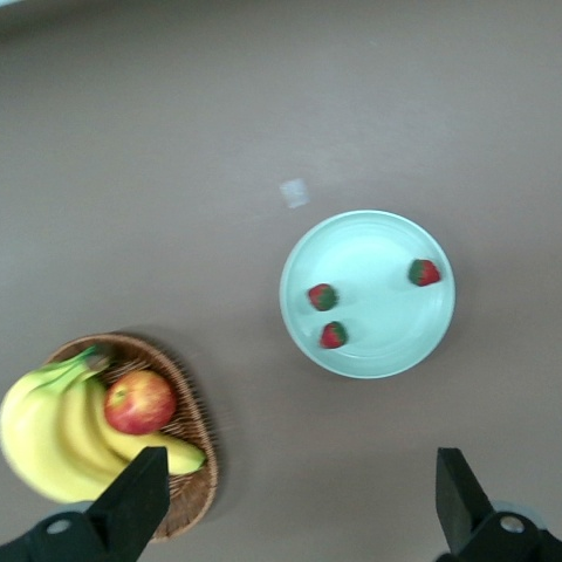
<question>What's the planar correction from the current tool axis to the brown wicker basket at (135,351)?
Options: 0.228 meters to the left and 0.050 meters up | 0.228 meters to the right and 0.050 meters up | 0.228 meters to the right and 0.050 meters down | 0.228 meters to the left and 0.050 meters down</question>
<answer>0.228 meters to the left and 0.050 meters down</answer>
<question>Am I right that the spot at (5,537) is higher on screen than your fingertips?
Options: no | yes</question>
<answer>no</answer>
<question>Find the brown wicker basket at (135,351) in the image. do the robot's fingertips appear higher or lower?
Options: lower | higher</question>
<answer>lower</answer>
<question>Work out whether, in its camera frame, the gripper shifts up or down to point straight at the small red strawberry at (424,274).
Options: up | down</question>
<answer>up</answer>
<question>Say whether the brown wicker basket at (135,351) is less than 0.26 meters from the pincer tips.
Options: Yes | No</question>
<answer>No</answer>
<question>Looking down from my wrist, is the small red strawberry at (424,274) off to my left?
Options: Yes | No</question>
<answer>No</answer>
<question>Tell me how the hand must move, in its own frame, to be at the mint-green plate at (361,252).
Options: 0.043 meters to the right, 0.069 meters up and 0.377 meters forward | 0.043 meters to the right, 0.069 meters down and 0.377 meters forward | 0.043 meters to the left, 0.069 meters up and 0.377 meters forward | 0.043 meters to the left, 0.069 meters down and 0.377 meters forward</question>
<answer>0.043 meters to the right, 0.069 meters up and 0.377 meters forward</answer>
